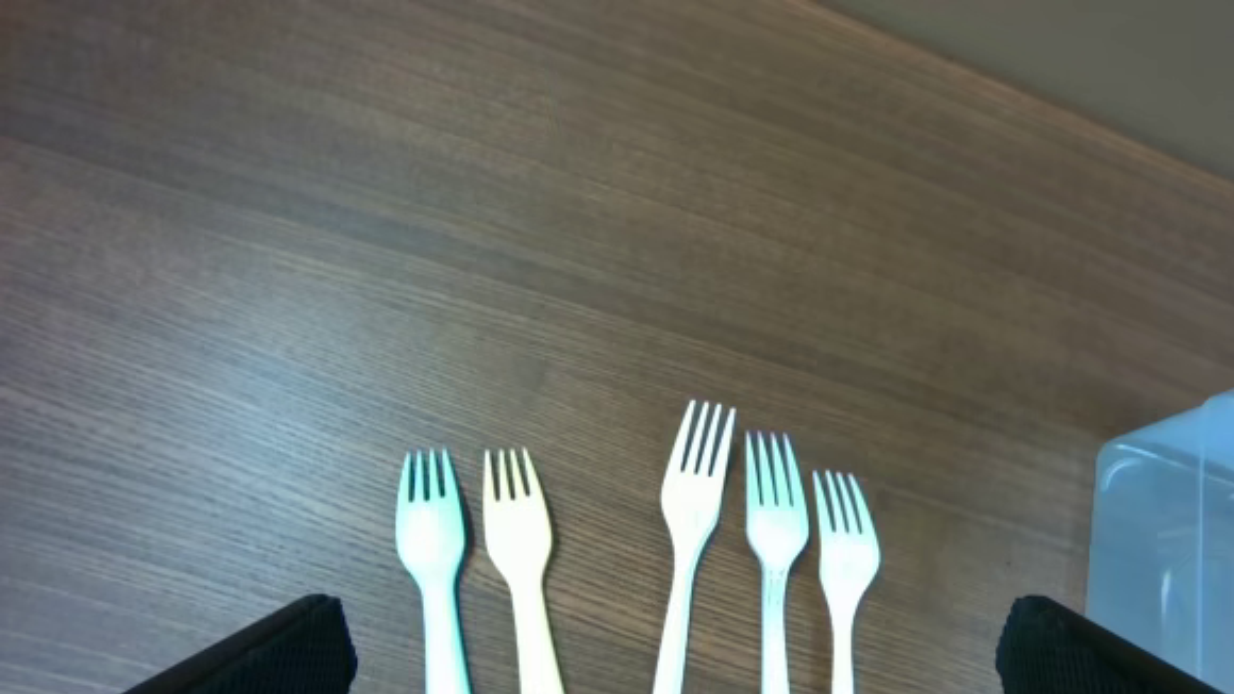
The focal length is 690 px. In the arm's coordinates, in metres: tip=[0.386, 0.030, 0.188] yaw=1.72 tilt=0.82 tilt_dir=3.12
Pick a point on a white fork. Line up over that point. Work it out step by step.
White fork: pixel (696, 469)
Spot straight below the gripper: (586, 633)
Error right in the picture ≈ 0.046 m
Error up in the picture ≈ 0.070 m
Picture right, in the arm's axes = (cos(yaw), sin(yaw)) = (cos(1.72), sin(1.72)) = (-0.149, 0.989)
Picture up, in the arm's axes = (-sin(yaw), cos(yaw)) = (-0.989, -0.149)
Move = error right × picture right + error up × picture up = 0.046 × (-0.149, 0.989) + 0.070 × (-0.989, -0.149) = (-0.076, 0.035) m
Goal = tip + move = (0.386, 0.030) + (-0.076, 0.035) = (0.310, 0.065) m
Length of the move = √((-0.076)² + 0.035²) = 0.084 m
Lined up before moving (within 0.02 m)? 0.084 ≥ 0.02, so no
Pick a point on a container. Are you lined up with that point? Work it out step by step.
Container: pixel (1226, 503)
Spot straight below the gripper: (586, 633)
Error right in the picture ≈ 0.243 m
Error up in the picture ≈ 0.049 m
Picture right, in the arm's axes = (cos(yaw), sin(yaw)) = (cos(1.72), sin(1.72)) = (-0.149, 0.989)
Picture up, in the arm's axes = (-sin(yaw), cos(yaw)) = (-0.989, -0.149)
Move = error right × picture right + error up × picture up = 0.243 × (-0.149, 0.989) + 0.049 × (-0.989, -0.149) = (-0.085, 0.233) m
Goal = tip + move = (0.386, 0.030) + (-0.085, 0.233) = (0.301, 0.263) m
Length of the move = √((-0.085)² + 0.233²) = 0.248 m
Lined up (within 0.02 m)? 0.248 ≥ 0.02, so no
